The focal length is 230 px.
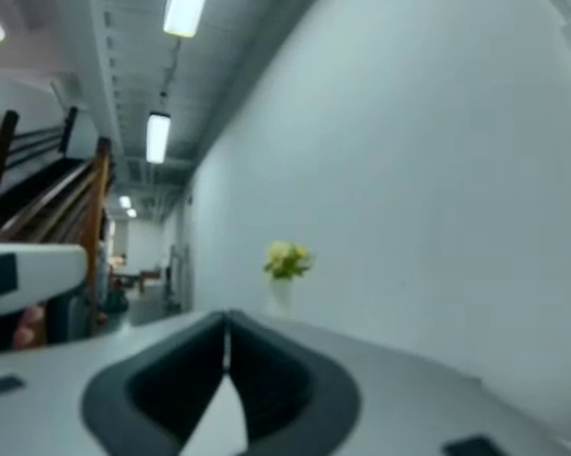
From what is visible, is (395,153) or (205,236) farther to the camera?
(205,236)

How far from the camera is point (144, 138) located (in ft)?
9.387

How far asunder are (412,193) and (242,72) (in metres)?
1.773

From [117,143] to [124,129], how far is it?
0.239 metres

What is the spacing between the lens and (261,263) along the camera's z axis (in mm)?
1279

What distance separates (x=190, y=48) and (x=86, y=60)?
2.828 feet

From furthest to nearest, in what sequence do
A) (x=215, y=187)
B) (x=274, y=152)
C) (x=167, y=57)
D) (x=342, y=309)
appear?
(x=215, y=187)
(x=167, y=57)
(x=274, y=152)
(x=342, y=309)

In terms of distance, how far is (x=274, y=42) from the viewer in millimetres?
1175

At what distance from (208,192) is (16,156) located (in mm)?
3103

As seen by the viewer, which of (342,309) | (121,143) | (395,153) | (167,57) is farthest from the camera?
(121,143)

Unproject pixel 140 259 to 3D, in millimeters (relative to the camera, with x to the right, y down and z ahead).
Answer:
(-2976, 730, 4141)

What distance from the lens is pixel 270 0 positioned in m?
1.107

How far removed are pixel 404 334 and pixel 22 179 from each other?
4.688 metres

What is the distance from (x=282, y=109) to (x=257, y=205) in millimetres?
563

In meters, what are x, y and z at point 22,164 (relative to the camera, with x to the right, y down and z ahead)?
(-3.981, -0.896, 1.972)

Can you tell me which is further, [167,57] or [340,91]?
[167,57]

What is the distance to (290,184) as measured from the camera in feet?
3.477

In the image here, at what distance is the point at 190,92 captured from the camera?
2002 millimetres

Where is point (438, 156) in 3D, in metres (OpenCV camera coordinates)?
(0.369, -0.156, 0.506)

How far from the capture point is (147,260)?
4252mm

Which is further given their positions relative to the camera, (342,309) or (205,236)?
(205,236)

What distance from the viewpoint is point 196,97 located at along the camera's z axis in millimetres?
2102

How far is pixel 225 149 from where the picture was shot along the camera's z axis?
195.9cm
